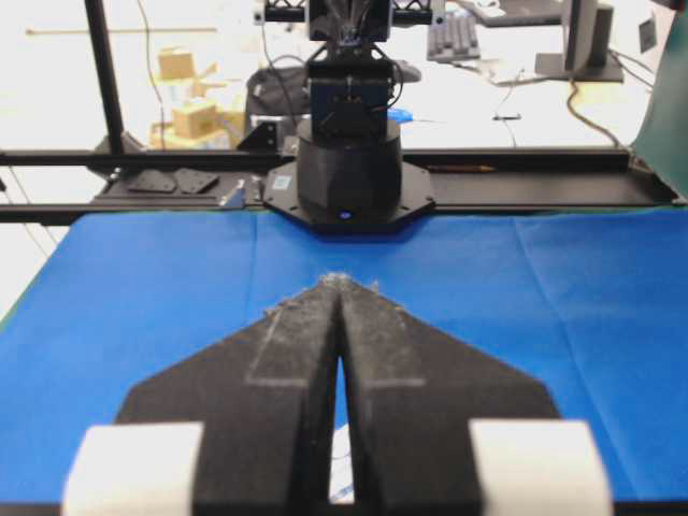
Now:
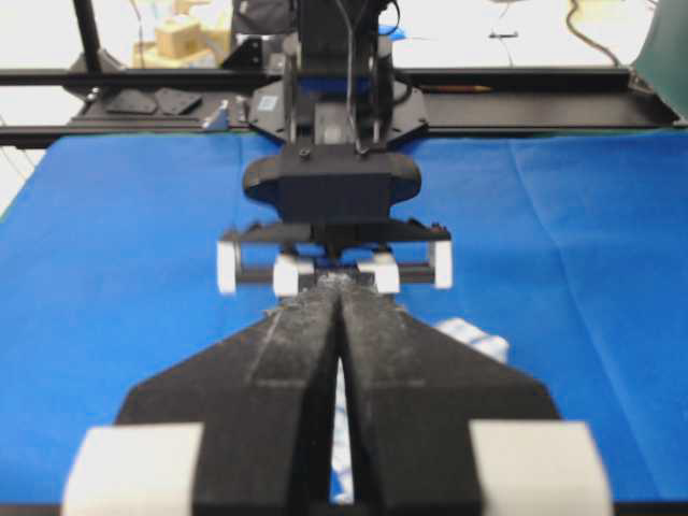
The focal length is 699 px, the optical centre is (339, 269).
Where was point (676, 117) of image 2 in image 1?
[675, 195]
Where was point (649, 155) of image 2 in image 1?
[650, 232]
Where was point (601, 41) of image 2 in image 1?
[601, 123]
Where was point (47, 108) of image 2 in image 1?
[72, 187]
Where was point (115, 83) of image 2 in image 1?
[137, 163]
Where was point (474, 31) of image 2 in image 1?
[478, 114]
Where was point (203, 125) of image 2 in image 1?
[220, 203]
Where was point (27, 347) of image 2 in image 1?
[47, 416]
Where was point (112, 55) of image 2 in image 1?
[134, 137]
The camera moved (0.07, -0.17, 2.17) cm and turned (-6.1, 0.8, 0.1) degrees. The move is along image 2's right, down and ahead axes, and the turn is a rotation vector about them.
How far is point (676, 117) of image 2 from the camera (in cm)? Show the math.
Match in image 1: (675, 195)
Lens distortion: small
With the camera's turn undone = (675, 195) rotated by (6.1, -0.8, -0.1) degrees = (668, 119)
Disparity in x = 668 - 676 = -8 px, too small to triangulate
Depth by eye ≈ 81.8 cm
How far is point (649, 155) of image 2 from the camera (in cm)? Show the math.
Match in image 1: (650, 232)
Lens distortion: small
With the camera's turn undone = (650, 232) rotated by (6.1, -0.8, -0.1) degrees = (642, 157)
Disparity in x = 642 - 649 = -7 px, too small to triangulate
Depth by eye ≈ 73.3 cm
